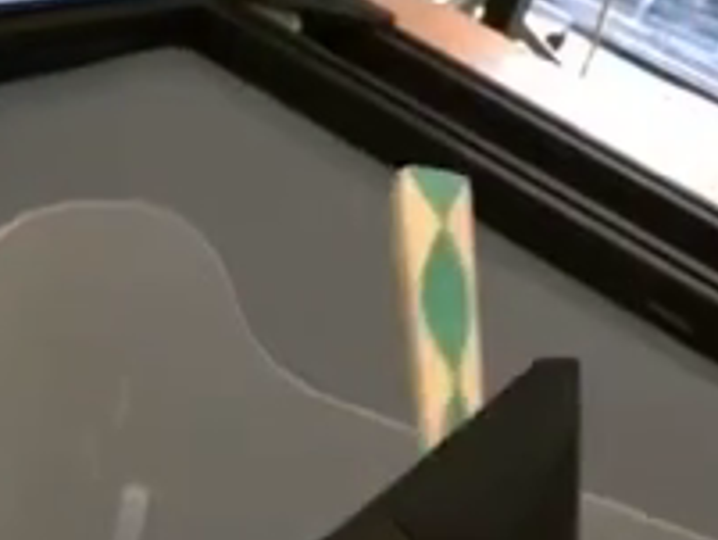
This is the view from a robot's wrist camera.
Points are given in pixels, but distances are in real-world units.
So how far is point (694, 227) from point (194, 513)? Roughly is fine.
10 inches.

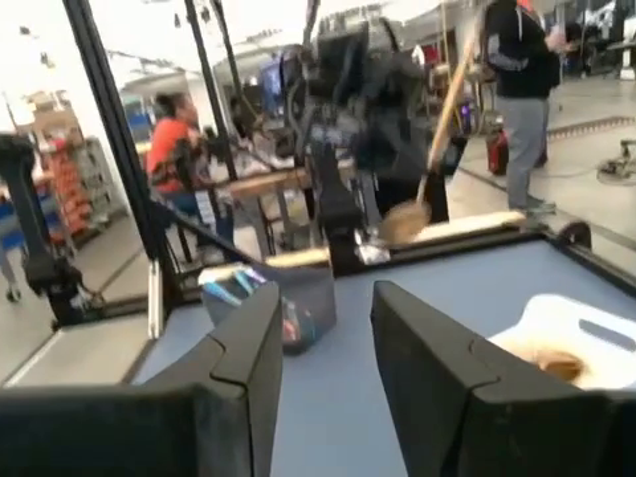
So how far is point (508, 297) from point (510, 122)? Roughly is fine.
98 inches.

